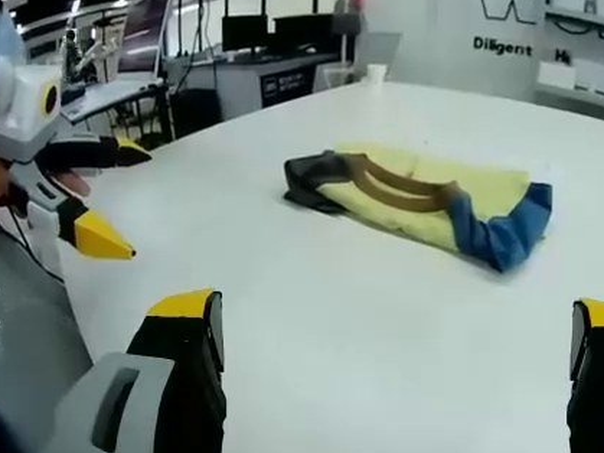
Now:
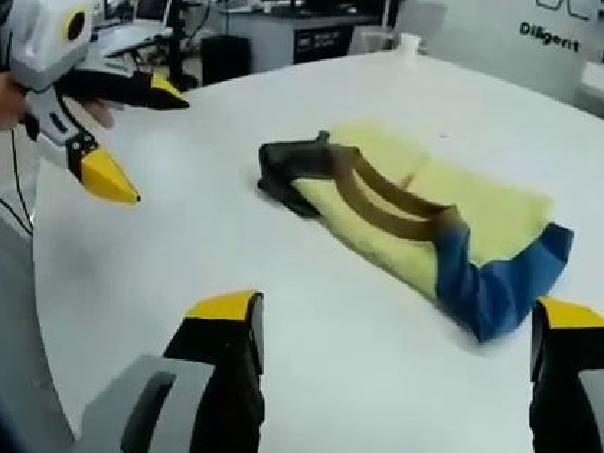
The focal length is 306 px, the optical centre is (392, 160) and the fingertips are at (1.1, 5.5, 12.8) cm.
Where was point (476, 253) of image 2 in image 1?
[480, 212]
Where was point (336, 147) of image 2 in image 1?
[347, 156]
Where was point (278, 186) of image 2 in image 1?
[306, 193]
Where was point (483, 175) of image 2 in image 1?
[469, 162]
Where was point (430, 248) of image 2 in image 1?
[443, 215]
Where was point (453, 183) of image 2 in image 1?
[446, 170]
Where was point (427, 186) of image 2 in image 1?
[427, 173]
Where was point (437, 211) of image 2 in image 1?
[441, 188]
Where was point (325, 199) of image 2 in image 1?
[348, 196]
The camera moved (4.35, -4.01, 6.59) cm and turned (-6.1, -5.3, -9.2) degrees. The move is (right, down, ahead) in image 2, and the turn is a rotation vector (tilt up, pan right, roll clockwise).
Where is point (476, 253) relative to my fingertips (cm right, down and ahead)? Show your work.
Match in image 1: (480, 212)
Lens distortion: small
Without the rotation = (480, 212) rotated by (6.1, 5.3, 9.2) degrees = (503, 196)
Shift in y = 196 - 253 = -57 px
Pixels from centre = 196 - 160 = 36 px
Depth = (focal length × move down - pixels from centre × move ahead) / shift = (306 × (-4.01) - 36 × 6.59) / (-57) = (-1227.06 - 237.24) / (-57) = -1464.3 / (-57) = 25.7 cm
Right of the camera ≈ 7.6 cm
Down from the camera ≈ 8.3 cm
From the fingertips = (right, down, depth) - fingertips = (7.6, 8.3, 25.7) - (1.1, 5.5, 12.8) = (6.5, 2.8, 12.9) cm
Between the fingers? no
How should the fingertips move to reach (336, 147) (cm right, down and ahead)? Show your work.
Match in image 1: (347, 156)
Lens distortion: small
Without the rotation = (347, 156) rotated by (6.1, 5.3, 9.2) degrees = (379, 119)
Shift in x = 379 - 336 = 43 px
Pixels from centre = 379 - 392 = -13 px
Depth = (focal length × move right - pixels from centre × move ahead) / shift = (306 × 4.35 - (-13) × 6.59) / 43 = (1331.1 - (-85.67)) / 43 = 1416.77 / 43 = 32.9 cm
Right of the camera = (x - centre x) × depth / focal length = (336 - 392) × 32.9 / 306 = -6.0 cm
Down from the camera = (y - centre y) × depth / focal length = (147 - 160) × 32.9 / 306 = -1.4 cm
From the fingertips = (right, down, depth) - fingertips = (-6.0, -1.4, 32.9) - (1.1, 5.5, 12.8) = (-7.1, -6.9, 20.1) cm
Between the fingers? no
